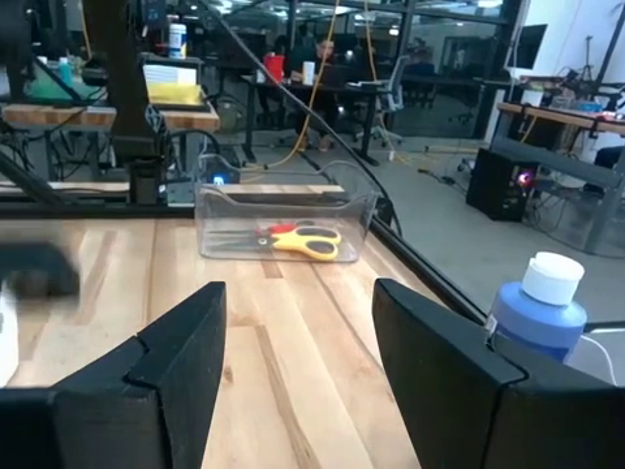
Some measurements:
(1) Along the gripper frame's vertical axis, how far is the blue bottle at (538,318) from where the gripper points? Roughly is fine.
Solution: It's 8 cm down in the gripper's frame.
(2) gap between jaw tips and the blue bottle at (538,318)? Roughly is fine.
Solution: Something like 21 cm.
